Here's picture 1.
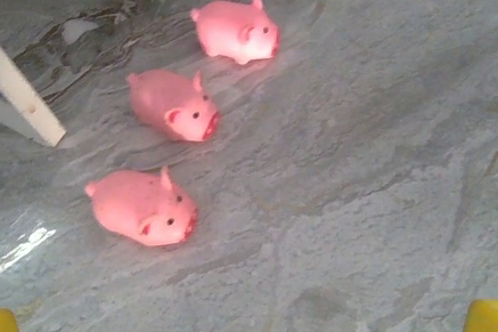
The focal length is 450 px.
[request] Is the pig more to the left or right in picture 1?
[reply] left
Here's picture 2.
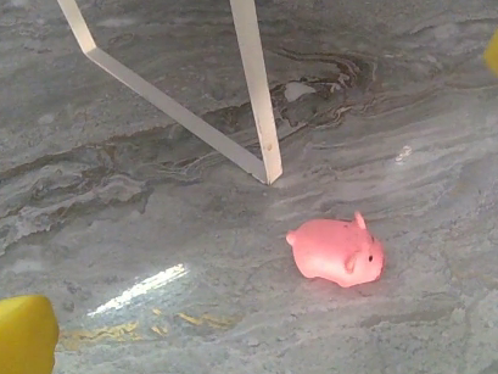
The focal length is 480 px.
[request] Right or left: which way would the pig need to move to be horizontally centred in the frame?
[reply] left
